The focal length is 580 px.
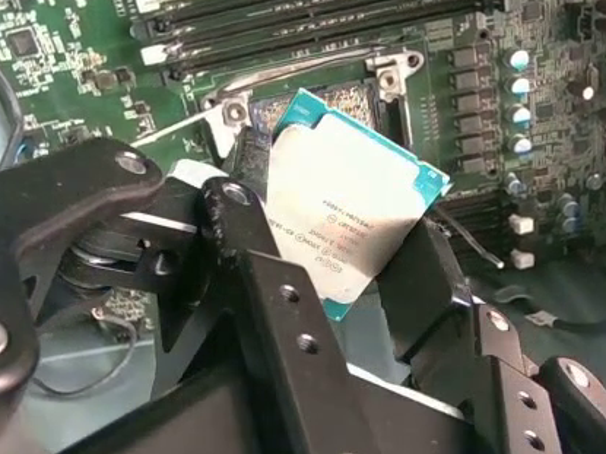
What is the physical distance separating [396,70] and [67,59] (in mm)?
148

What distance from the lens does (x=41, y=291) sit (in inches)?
3.49

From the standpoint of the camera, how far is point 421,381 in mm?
119

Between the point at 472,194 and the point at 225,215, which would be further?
the point at 472,194

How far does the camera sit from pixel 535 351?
259 mm

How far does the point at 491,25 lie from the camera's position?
0.26 m

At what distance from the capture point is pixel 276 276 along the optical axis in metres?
0.09

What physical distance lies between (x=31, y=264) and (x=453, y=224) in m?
0.25

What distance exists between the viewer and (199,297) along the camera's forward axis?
0.340ft

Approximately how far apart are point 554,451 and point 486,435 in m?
0.01

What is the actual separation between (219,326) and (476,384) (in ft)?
0.15

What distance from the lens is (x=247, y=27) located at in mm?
251

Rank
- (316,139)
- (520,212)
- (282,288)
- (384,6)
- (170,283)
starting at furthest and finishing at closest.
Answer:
(520,212), (384,6), (316,139), (170,283), (282,288)

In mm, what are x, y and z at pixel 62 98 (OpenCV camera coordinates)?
(-112, -60, 268)

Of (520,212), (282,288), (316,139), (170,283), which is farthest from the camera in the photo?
(520,212)

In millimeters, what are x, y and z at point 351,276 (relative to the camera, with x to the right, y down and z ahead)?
(13, 13, 154)

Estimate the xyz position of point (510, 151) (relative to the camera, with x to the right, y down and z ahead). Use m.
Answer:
(0.101, -0.037, 0.282)

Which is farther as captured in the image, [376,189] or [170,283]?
[376,189]

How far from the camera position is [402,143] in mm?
278

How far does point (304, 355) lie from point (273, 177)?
71 mm

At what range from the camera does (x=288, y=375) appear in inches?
2.80

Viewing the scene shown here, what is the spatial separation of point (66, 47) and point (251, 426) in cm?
23.6

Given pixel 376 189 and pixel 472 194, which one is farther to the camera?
pixel 472 194
